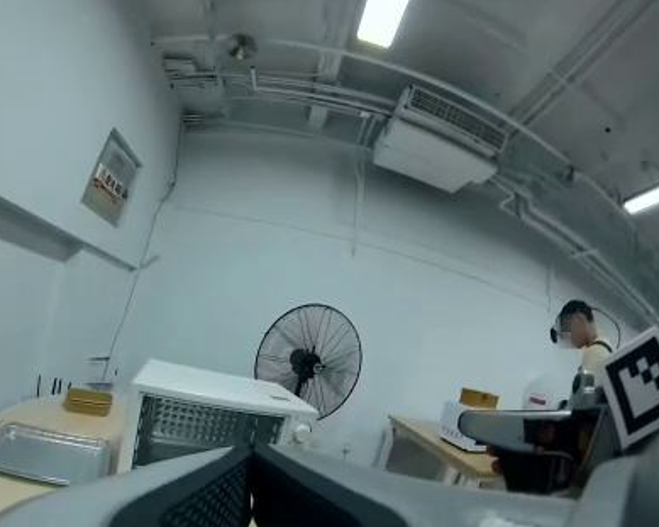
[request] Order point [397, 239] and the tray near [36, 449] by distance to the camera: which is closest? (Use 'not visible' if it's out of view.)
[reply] The tray near [36, 449]
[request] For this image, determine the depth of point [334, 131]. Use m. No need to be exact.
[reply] ~2.6 m
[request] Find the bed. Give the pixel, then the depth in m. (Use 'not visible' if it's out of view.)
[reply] not visible
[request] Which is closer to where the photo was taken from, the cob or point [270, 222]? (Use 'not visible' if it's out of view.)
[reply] not visible
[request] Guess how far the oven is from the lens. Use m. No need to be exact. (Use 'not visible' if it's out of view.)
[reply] ~0.6 m
